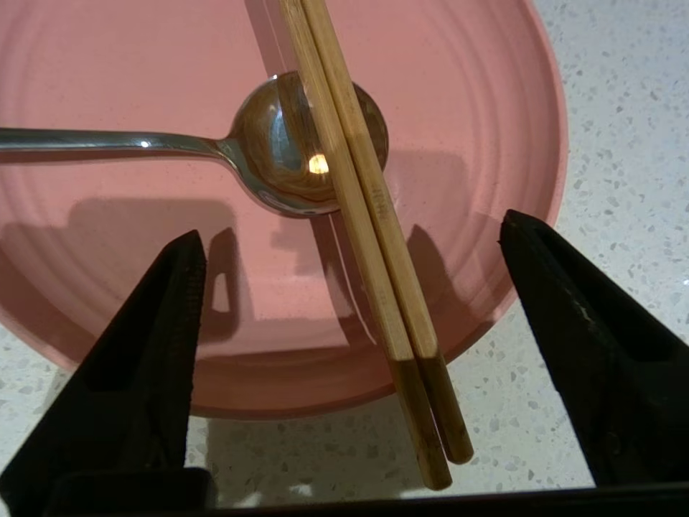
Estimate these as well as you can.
In this photo, of the plate seen at (44, 236) and point (680, 120), the one closer to the camera is the plate seen at (44, 236).
The camera depth at the spoon seen at (295, 146) is 14.1 centimeters.
Point (513, 196) sits 16.5 centimeters from the camera.
Point (484, 75) is at a depth of 18.0 centimeters.
The distance from the camera to point (34, 317) is 11.6 centimeters.
Checking point (309, 98) against point (658, 204), the one with less depth is point (309, 98).
Point (572, 174) sits 19.4 centimeters from the camera.
